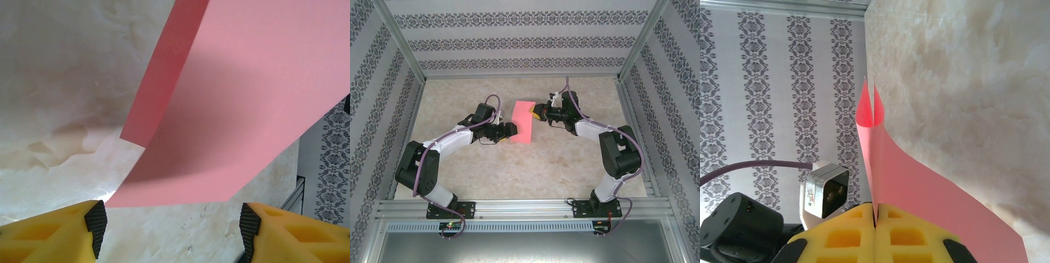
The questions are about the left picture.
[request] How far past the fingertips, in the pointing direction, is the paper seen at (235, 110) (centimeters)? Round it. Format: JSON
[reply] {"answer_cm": 2}
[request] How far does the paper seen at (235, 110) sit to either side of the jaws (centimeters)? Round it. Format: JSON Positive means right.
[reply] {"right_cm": 3}
